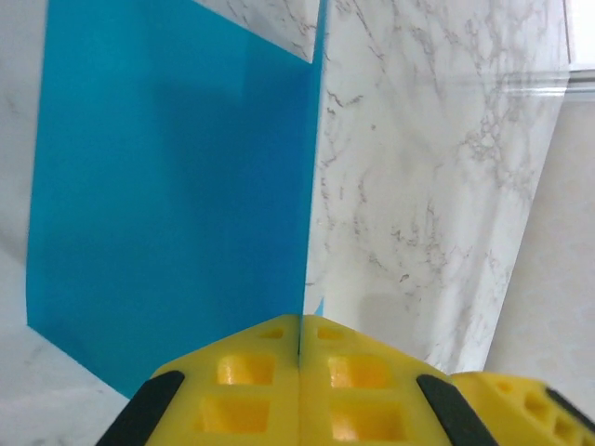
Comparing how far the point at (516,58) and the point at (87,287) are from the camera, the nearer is the point at (87,287).
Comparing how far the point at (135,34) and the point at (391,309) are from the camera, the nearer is the point at (135,34).
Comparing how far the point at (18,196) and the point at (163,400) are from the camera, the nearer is the point at (163,400).
